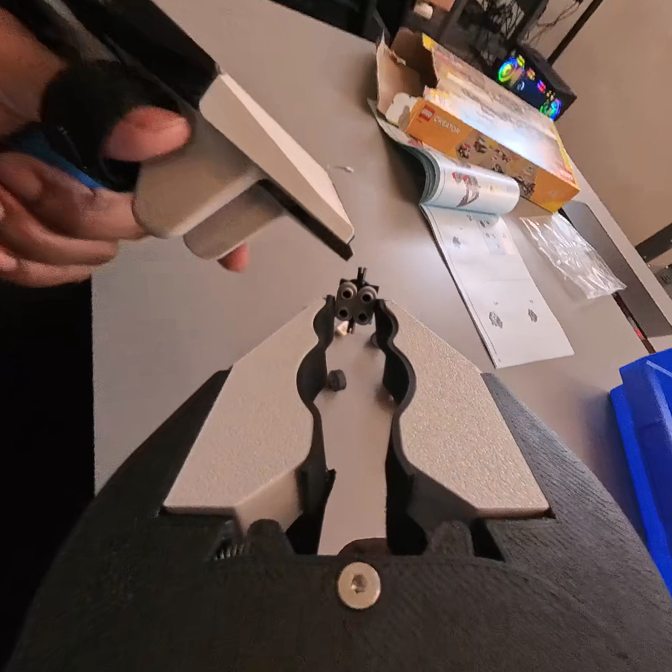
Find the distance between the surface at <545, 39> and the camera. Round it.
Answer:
Approximately 246cm.
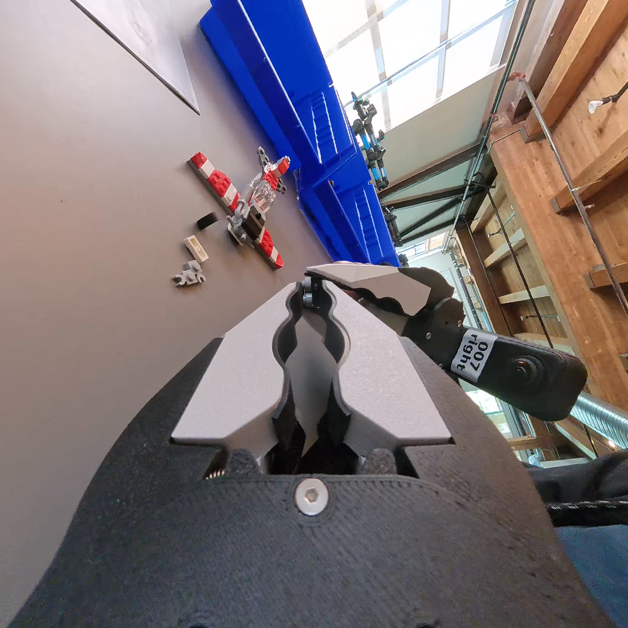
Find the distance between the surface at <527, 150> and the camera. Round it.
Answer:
Approximately 427cm.
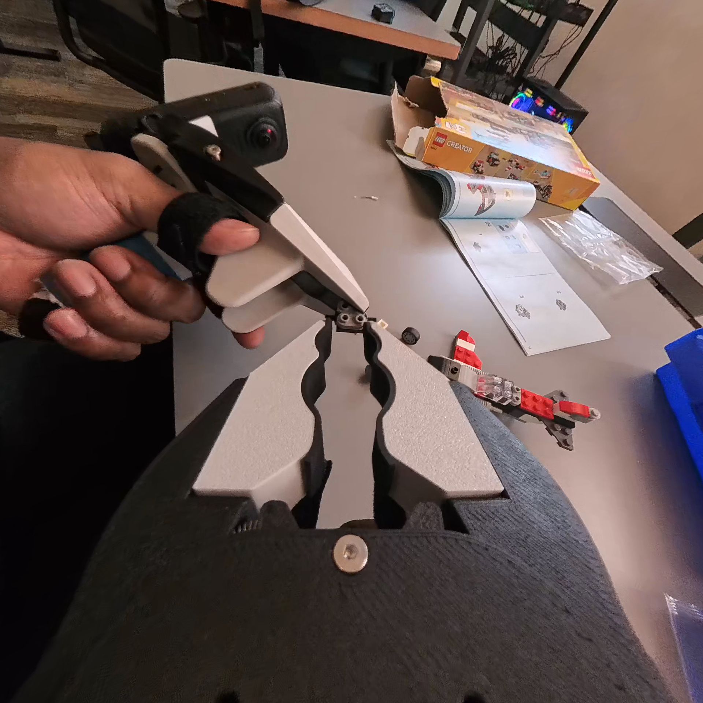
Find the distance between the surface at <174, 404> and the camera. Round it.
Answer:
Approximately 19cm.
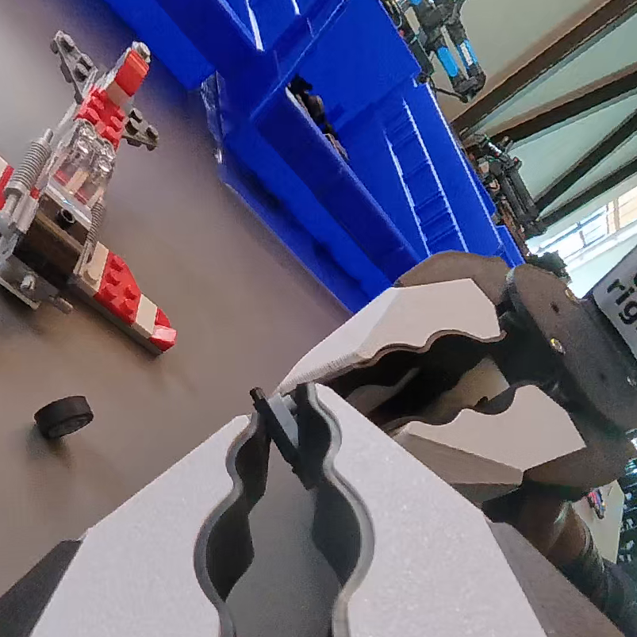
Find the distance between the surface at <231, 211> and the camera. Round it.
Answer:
Approximately 38cm.
